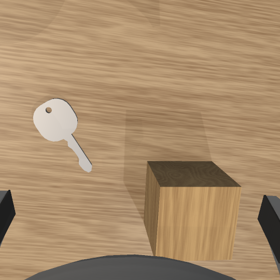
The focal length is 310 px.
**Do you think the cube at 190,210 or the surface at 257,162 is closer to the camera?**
It looks like the cube at 190,210 is nearer.

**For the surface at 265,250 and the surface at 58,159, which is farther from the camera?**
I think the surface at 265,250.

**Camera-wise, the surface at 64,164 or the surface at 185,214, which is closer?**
The surface at 185,214, it seems.

